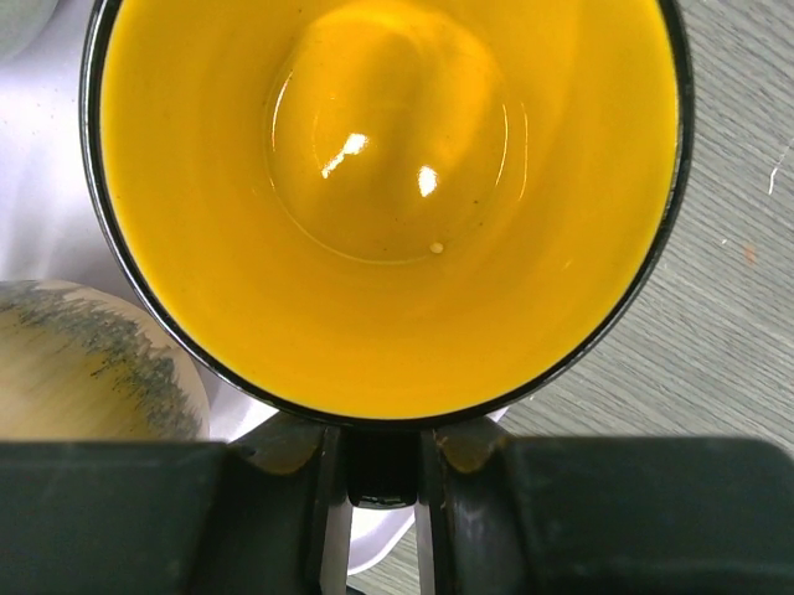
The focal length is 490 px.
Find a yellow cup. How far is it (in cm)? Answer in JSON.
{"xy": [387, 207], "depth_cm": 15.1}
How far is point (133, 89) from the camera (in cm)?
7.5
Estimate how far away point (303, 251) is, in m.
0.141
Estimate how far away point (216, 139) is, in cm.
10.8
